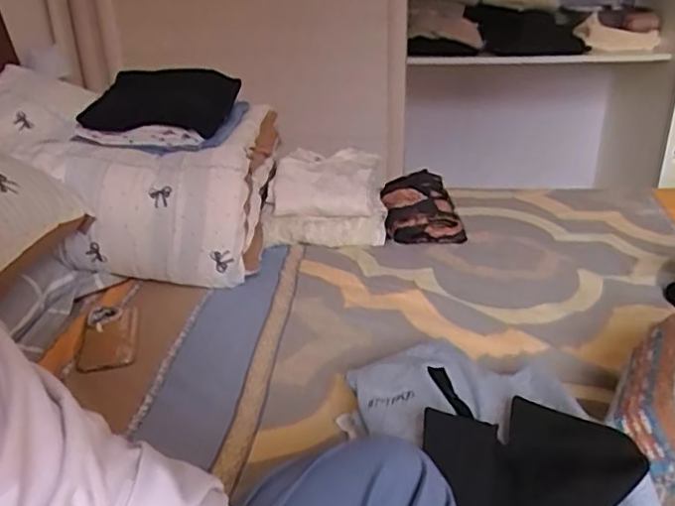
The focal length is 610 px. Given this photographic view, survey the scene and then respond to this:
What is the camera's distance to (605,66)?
6.066 ft

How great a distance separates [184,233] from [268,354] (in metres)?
0.283

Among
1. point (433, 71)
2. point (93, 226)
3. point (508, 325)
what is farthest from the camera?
point (433, 71)

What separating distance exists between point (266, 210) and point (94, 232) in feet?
1.079

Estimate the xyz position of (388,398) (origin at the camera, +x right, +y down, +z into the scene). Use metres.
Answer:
(0.055, 0.158, 0.662)

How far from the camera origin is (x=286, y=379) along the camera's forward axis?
824 mm

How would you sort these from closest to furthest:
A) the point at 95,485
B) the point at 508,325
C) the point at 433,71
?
the point at 95,485 → the point at 508,325 → the point at 433,71

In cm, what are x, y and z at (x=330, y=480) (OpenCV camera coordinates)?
(-0.5, 16.4, 43.9)

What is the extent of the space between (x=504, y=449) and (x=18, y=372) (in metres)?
0.451

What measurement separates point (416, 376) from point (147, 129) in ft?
2.428

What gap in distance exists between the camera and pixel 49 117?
1217 mm

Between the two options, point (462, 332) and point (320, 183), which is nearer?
point (462, 332)

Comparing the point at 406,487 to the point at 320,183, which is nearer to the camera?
the point at 406,487

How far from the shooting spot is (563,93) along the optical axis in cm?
198.1

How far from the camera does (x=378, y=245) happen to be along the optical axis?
119.1 cm

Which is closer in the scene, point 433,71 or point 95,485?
point 95,485

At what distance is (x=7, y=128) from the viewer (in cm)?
116.6

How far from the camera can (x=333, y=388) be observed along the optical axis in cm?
78.2

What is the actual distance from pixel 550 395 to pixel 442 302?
0.325 metres

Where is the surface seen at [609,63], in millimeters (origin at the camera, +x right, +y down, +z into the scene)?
(815, -568, 1826)

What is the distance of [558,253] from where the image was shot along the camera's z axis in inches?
44.06

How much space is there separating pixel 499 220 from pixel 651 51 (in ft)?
3.023

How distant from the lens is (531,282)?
102.8 centimetres
